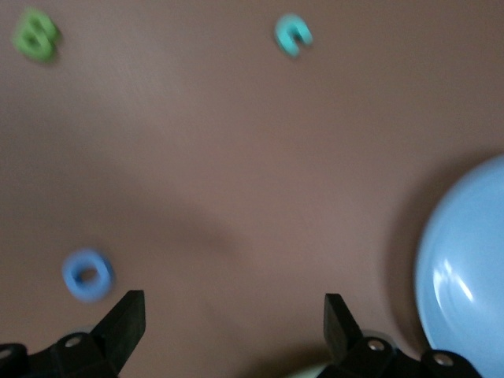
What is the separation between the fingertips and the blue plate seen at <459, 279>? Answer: 19.9 centimeters
